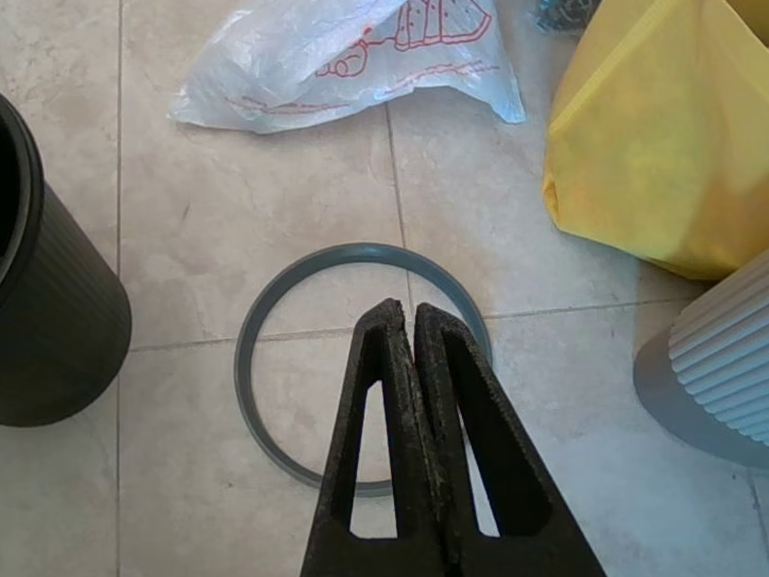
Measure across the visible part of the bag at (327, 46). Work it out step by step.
Physical span ≈ 31.5 cm
Edge pixels: (200, 52), (502, 40)
Span in the image = √((502 − 200)² + (52 − 40)²) = 302 px
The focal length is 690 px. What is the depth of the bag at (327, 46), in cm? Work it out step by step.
Depth = focal length × physical span ÷ span in the image = 690 × 31.5 ÷ 302 = 72.0 cm
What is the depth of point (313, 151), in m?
0.745
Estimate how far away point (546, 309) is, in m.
0.692
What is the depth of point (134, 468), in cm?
66.2
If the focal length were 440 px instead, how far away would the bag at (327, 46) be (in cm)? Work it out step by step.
Depth = focal length × physical span ÷ span in the image = 440 × 31.5 ÷ 302 = 45.9 cm
